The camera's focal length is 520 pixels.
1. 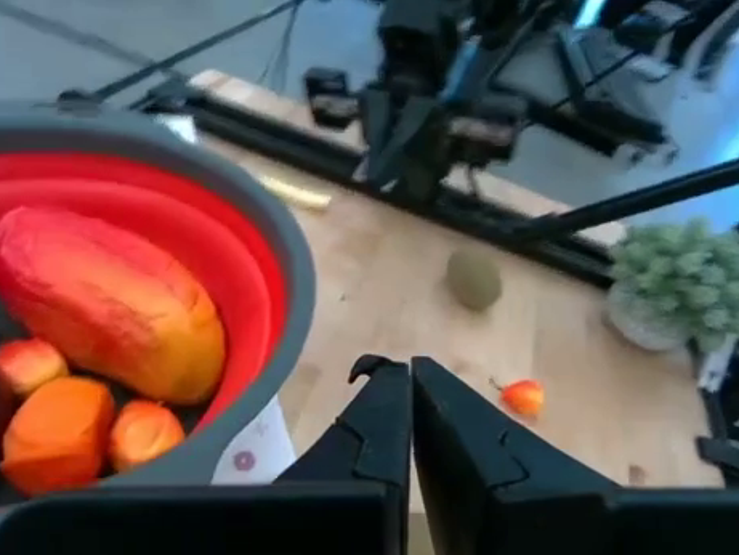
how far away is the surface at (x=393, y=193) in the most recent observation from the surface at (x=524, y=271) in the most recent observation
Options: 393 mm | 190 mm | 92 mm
190 mm
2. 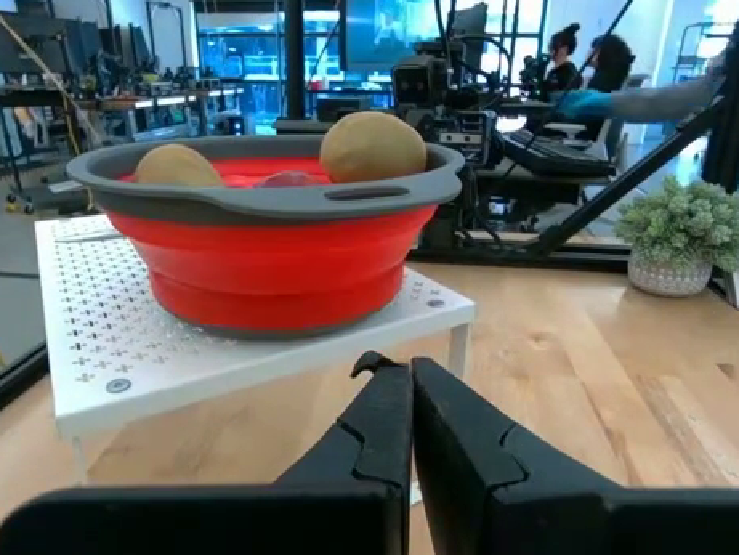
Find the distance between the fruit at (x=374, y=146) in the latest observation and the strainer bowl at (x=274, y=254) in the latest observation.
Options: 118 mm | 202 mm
118 mm
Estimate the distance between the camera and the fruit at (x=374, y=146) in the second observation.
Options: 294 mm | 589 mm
294 mm
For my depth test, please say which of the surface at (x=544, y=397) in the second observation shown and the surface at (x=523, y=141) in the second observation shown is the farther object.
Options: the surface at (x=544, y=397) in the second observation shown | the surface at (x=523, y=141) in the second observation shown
the surface at (x=523, y=141) in the second observation shown
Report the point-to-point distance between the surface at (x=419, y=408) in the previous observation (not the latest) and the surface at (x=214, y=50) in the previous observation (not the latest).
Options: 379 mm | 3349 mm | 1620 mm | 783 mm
3349 mm
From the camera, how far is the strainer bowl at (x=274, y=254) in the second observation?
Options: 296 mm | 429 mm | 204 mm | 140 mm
204 mm
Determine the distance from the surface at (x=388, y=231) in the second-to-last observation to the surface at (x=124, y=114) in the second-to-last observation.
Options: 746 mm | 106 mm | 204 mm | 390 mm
390 mm
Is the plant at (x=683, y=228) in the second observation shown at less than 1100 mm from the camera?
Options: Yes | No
Yes
